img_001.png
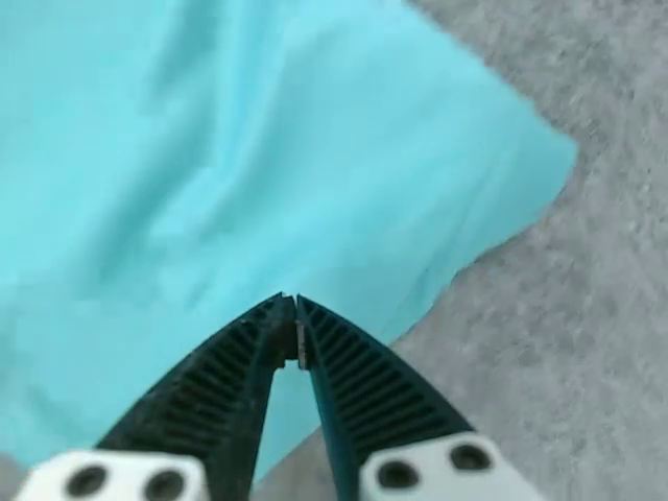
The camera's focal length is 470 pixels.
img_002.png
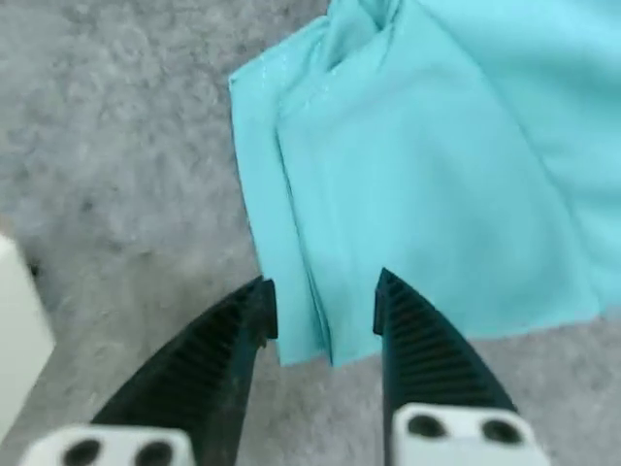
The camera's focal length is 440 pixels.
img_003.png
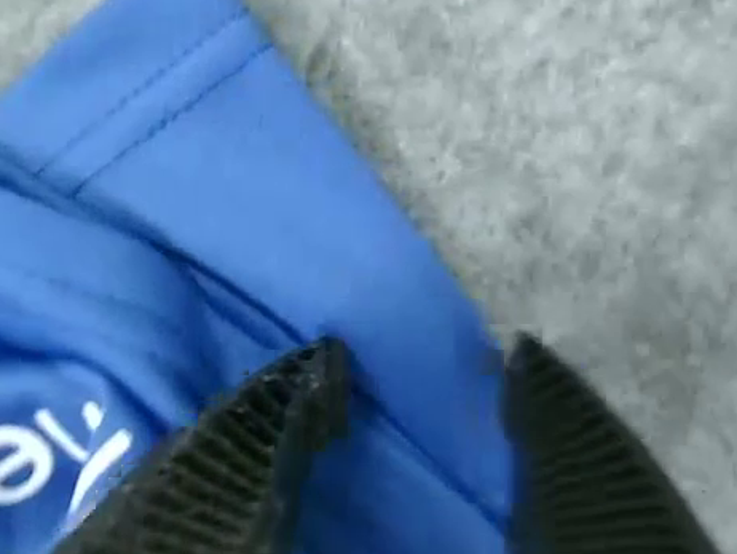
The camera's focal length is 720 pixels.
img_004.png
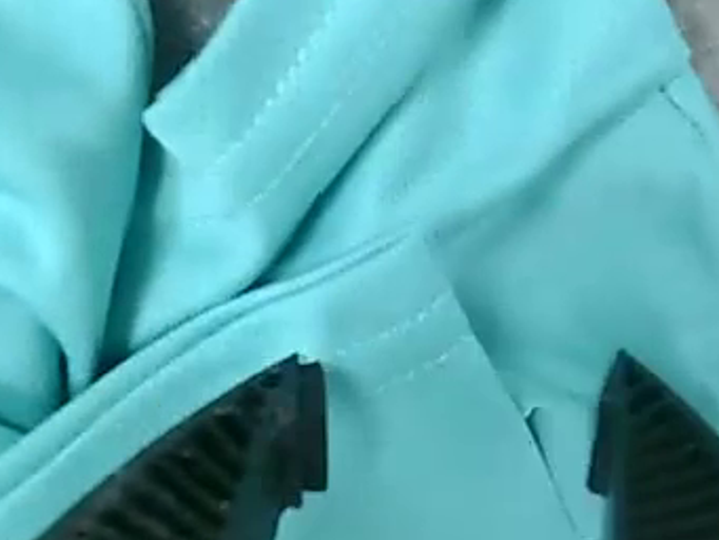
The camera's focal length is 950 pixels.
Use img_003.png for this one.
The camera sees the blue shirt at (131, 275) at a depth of 12.6 cm.
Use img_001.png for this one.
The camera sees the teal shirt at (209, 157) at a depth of 16.1 cm.
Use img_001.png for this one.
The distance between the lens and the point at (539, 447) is 22.8 cm.
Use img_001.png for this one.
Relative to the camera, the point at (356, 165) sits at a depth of 17.1 cm.
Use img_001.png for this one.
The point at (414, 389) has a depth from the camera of 9.4 cm.
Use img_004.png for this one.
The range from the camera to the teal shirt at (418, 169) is 13.2 cm.
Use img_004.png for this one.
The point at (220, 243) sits 13.4 cm from the camera.
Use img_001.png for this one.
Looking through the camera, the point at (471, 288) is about 19.7 cm away.
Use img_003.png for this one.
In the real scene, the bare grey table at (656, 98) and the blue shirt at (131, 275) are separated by 9.4 cm, point to point.
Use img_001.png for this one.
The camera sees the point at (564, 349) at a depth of 21.5 cm.
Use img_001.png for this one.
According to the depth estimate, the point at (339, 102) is 16.4 cm from the camera.
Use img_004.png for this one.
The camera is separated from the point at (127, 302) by 13.9 cm.
